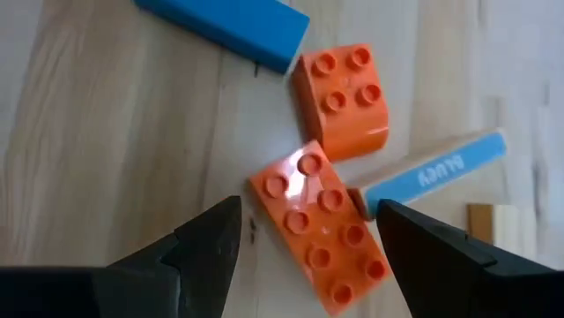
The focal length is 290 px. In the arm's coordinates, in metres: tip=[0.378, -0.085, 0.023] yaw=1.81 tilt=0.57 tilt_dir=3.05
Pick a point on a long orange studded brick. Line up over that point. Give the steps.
Long orange studded brick: at (322, 230)
Spot straight below the gripper: (313, 210)
Error right in the picture: about 0.004 m
Error up in the picture: about -0.007 m
Picture right, in the arm's axes = (cos(yaw), sin(yaw)) = (cos(1.81), sin(1.81)) = (-0.237, 0.972)
Picture up, in the arm's axes = (-sin(yaw), cos(yaw)) = (-0.972, -0.237)
Move = error right * picture right + error up * picture up = 0.004 * (-0.237, 0.972) + (-0.007) * (-0.972, -0.237) = (0.006, 0.006) m
New position = tip + move = (0.378, -0.085) + (0.006, 0.006) = (0.384, -0.079) m
Length of the move = sqrt(0.006^2 + 0.006^2) = 0.008 m
Lined up before moving (within 0.02 m)? 0.008 < 0.02, so yes
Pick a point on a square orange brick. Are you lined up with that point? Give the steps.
Square orange brick: at (342, 100)
Spot straight below the gripper: (313, 210)
Error right in the picture: about 0.013 m
Error up in the picture: about 0.044 m
Picture right, in the arm's axes = (cos(yaw), sin(yaw)) = (cos(1.81), sin(1.81)) = (-0.237, 0.972)
Picture up, in the arm's axes = (-sin(yaw), cos(yaw)) = (-0.972, -0.237)
Move = error right * picture right + error up * picture up = 0.013 * (-0.237, 0.972) + 0.044 * (-0.972, -0.237) = (-0.046, 0.002) m
New position = tip + move = (0.378, -0.085) + (-0.046, 0.002) = (0.332, -0.083) m
Length of the move = sqrt((-0.046)^2 + 0.002^2) = 0.046 m
Lined up (within 0.02 m)? 0.046 >= 0.02, so no
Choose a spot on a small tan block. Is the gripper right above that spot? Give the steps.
Small tan block: at (480, 220)
Spot straight below the gripper: (313, 210)
Error right in the picture: about 0.090 m
Error up in the picture: about -0.004 m
Picture right, in the arm's axes = (cos(yaw), sin(yaw)) = (cos(1.81), sin(1.81)) = (-0.237, 0.972)
Picture up, in the arm's axes = (-sin(yaw), cos(yaw)) = (-0.972, -0.237)
Move = error right * picture right + error up * picture up = 0.090 * (-0.237, 0.972) + (-0.004) * (-0.972, -0.237) = (-0.017, 0.088) m
New position = tip + move = (0.378, -0.085) + (-0.017, 0.088) = (0.361, 0.003) m
Length of the move = sqrt((-0.017)^2 + 0.088^2) = 0.090 m
Lined up (within 0.02 m)? 0.090 >= 0.02, so no
